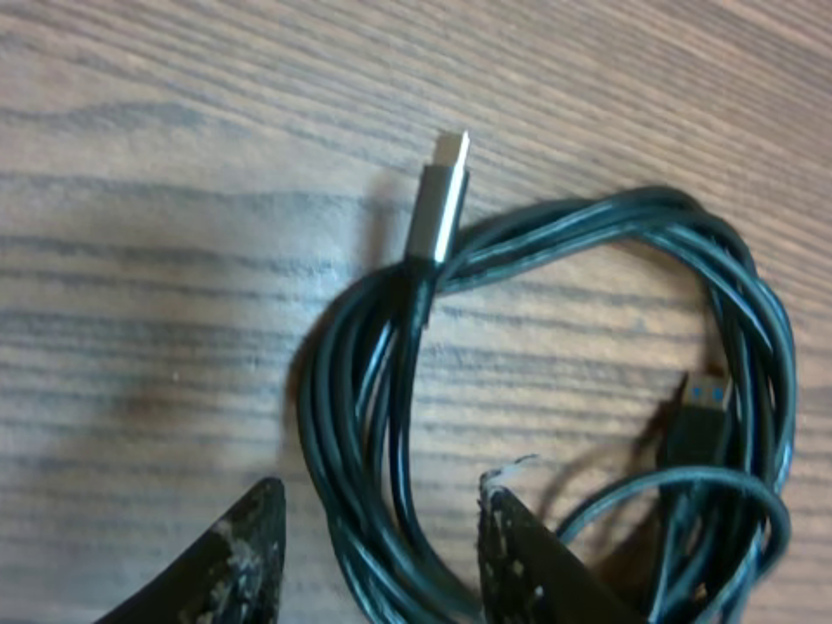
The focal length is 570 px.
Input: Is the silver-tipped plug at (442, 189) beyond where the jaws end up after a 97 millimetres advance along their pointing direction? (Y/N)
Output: N
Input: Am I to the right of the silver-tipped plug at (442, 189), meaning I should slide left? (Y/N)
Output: N
